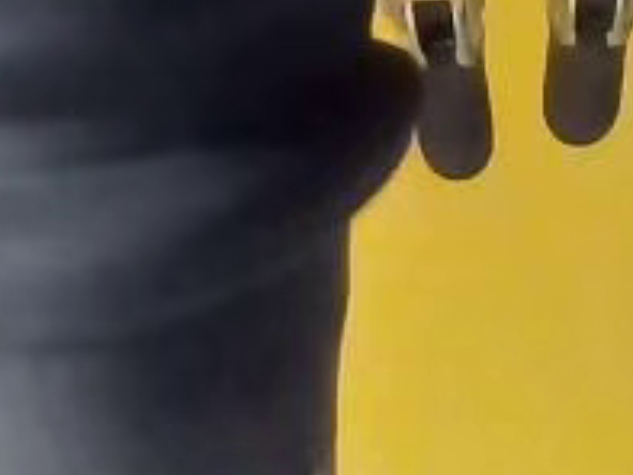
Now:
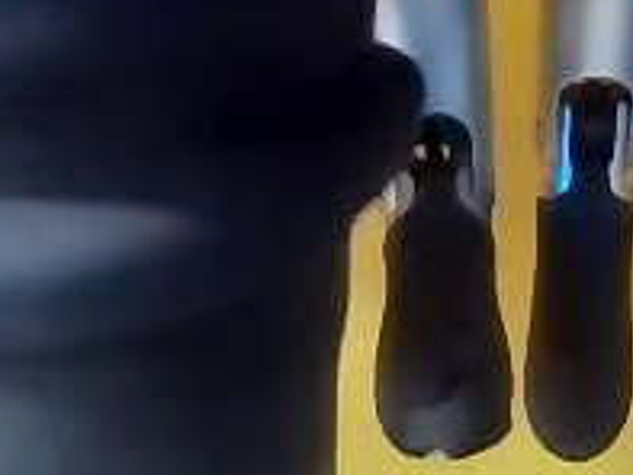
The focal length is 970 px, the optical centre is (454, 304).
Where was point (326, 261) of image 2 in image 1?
on the gripper
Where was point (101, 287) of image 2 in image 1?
on the gripper
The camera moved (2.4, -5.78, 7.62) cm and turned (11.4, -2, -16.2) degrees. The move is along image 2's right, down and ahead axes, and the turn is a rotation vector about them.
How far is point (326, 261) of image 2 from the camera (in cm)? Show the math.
In image 1: it moves with the camera, so can't triangulate
Depth ≈ 6.0 cm
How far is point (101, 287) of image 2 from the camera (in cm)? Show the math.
In image 1: it moves with the camera, so can't triangulate
Depth ≈ 5.3 cm
